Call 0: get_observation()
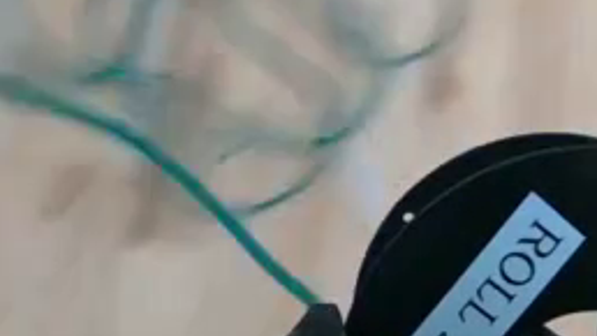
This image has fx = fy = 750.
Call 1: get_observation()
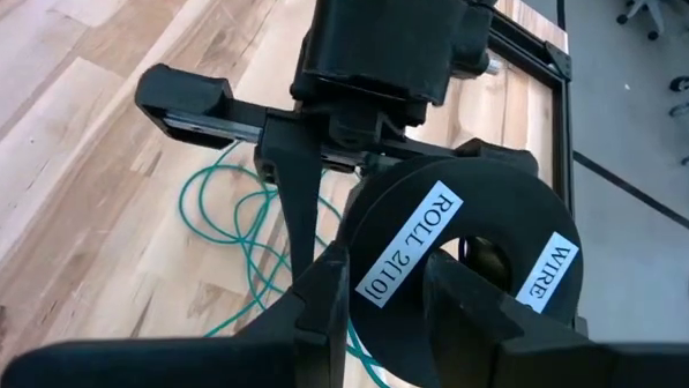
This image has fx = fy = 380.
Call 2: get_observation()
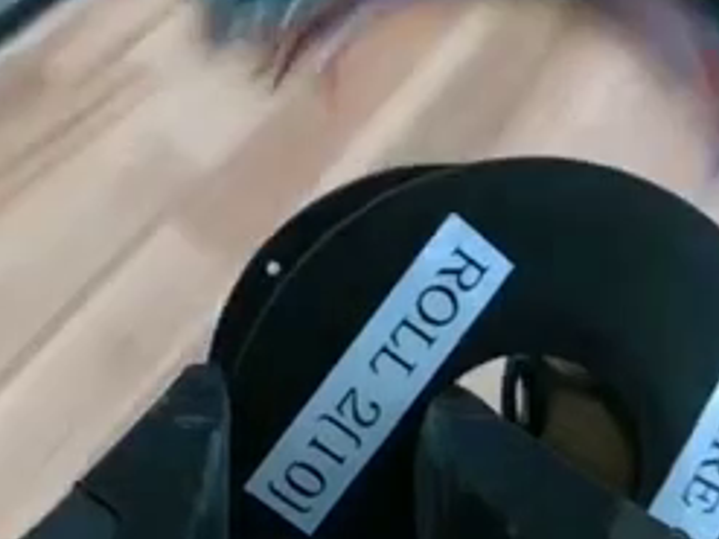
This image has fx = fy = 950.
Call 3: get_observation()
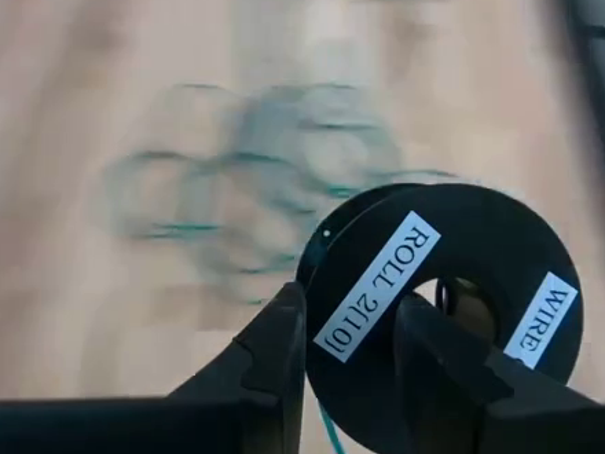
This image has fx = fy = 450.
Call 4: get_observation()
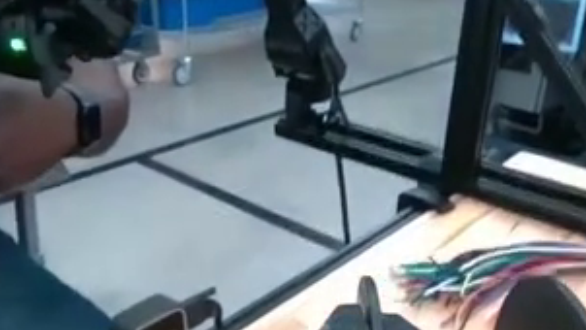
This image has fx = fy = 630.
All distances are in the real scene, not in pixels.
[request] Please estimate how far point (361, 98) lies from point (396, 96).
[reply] Approximately 20.7 cm.
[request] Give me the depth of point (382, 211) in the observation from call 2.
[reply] Approximately 10.3 cm.
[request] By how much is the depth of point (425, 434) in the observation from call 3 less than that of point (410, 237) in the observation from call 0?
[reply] 2.6 cm.
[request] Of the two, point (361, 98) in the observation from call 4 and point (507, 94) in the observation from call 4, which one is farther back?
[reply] Point (361, 98) in the observation from call 4.
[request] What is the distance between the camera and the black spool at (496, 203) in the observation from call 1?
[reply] Approximately 10.9 cm.
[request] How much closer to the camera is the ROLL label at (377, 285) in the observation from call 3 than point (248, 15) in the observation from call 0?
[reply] 27.3 cm.
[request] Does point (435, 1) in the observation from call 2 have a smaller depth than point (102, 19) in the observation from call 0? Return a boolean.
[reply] False
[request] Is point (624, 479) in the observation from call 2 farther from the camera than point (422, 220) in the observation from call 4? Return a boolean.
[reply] False
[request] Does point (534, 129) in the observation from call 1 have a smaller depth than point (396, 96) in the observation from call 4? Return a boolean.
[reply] True
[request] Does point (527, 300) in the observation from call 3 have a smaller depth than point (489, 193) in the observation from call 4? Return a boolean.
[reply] True
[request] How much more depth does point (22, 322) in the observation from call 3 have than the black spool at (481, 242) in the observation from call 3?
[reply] Approximately 19.3 cm.
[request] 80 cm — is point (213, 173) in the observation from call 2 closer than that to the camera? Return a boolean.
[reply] True
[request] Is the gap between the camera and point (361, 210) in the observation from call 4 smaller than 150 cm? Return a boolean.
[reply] False
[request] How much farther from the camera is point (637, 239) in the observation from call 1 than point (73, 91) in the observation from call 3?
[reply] 150.8 cm.
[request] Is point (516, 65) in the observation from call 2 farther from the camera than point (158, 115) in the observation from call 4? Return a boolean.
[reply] False
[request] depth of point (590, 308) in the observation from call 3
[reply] Approximately 36.8 cm.
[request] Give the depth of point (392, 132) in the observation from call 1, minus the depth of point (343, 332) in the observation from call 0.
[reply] 7.8 cm.
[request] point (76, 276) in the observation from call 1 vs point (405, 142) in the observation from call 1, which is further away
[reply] Point (76, 276) in the observation from call 1.
